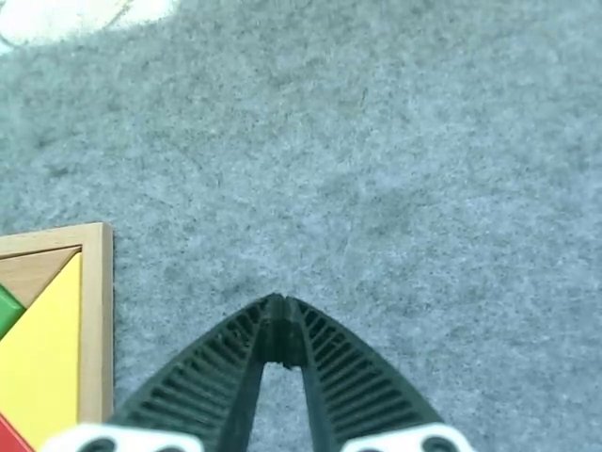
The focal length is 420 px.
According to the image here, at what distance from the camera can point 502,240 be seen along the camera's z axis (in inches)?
6.93

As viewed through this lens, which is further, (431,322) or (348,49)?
(348,49)

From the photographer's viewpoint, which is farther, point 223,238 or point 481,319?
point 223,238

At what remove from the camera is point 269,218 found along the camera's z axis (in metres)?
0.19

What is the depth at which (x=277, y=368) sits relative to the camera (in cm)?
17.4

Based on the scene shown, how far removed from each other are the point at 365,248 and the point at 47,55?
20.3cm

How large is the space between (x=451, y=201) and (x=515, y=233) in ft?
0.09

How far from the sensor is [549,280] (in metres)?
0.17

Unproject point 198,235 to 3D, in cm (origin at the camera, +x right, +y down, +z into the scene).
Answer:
(-5.2, 0.4, 19.3)

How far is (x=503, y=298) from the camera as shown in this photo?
17.0 cm

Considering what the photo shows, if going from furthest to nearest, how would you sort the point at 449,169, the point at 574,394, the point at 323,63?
1. the point at 323,63
2. the point at 449,169
3. the point at 574,394

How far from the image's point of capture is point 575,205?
0.18m

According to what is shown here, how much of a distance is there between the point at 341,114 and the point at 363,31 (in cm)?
4.7

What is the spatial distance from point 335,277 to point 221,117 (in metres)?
0.10

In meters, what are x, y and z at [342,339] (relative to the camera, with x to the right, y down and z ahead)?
(0.008, 0.029, 0.108)

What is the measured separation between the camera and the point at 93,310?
18.1 centimetres

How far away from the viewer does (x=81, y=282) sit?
18.4 cm

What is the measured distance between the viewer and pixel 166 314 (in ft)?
0.61

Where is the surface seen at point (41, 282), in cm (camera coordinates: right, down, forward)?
(-11.8, 2.4, 18.6)

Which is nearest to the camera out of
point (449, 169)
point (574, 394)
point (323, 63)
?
point (574, 394)

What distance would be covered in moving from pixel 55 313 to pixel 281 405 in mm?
104

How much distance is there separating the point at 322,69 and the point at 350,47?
18 millimetres

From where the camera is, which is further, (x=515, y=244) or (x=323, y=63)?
(x=323, y=63)
